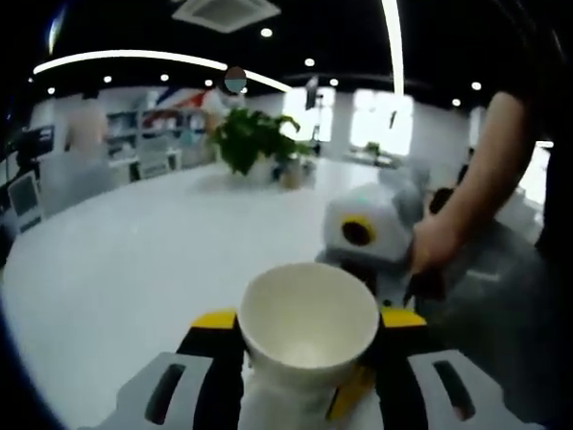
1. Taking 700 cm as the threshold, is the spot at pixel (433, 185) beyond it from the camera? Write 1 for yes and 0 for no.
0
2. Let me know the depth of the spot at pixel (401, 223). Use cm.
about 13.5 cm
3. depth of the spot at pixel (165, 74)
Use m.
about 3.605 m
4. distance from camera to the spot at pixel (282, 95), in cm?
about 540.8 cm
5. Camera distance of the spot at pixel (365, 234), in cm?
about 14.4 cm
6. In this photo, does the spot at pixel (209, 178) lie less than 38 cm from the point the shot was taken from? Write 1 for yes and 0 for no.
0
